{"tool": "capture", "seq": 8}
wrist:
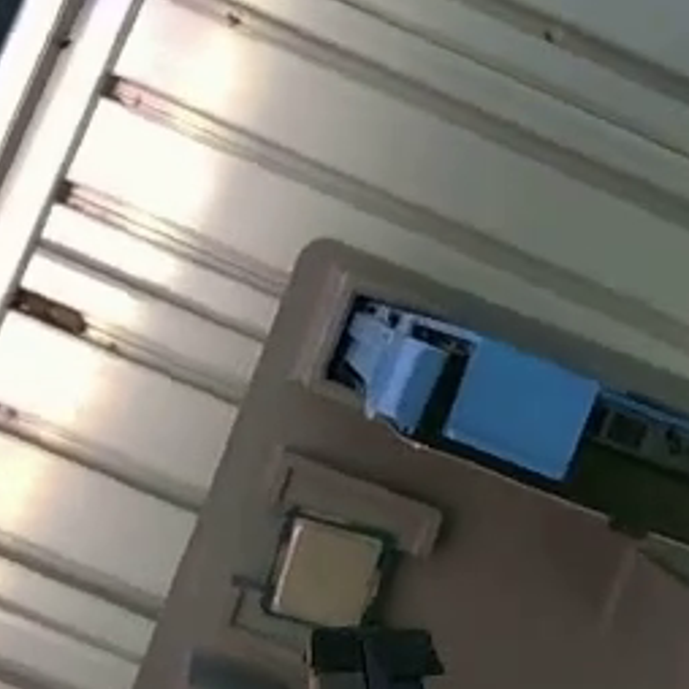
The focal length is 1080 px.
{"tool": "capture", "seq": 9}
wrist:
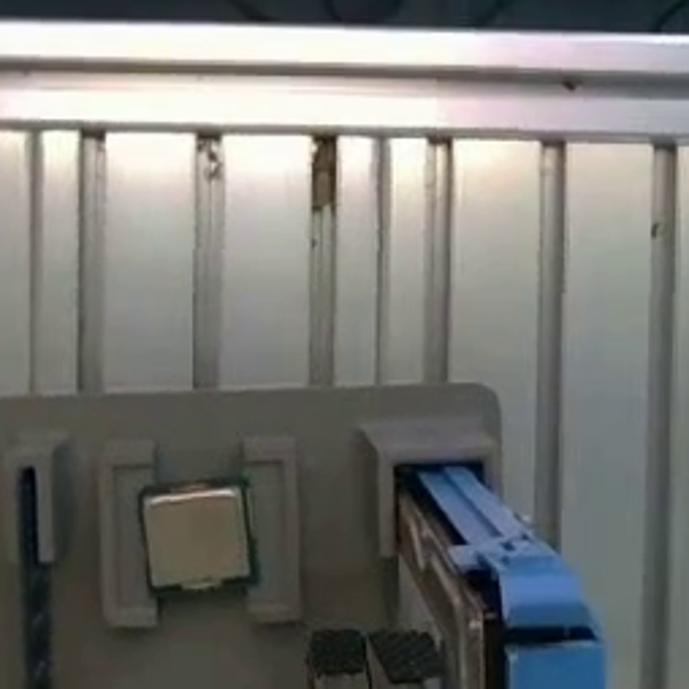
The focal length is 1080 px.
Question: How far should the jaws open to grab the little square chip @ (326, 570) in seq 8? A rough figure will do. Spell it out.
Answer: Three centimetres

